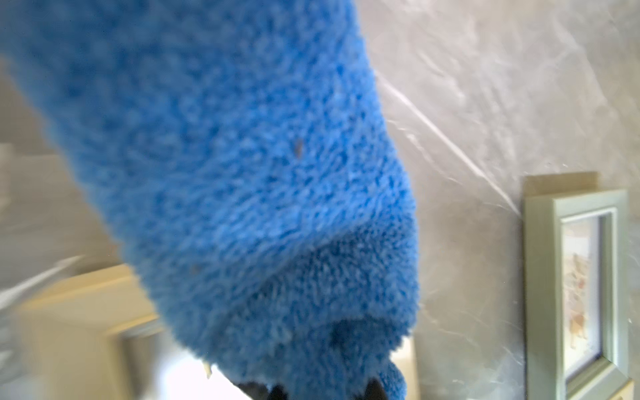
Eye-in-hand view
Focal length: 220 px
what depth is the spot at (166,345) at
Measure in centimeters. 9.8 cm
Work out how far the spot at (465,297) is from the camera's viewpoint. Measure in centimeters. 17.1 cm
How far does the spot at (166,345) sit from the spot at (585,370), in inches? 15.2 in
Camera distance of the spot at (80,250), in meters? 0.087 m
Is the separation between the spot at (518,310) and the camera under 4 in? no
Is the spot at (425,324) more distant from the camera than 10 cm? yes
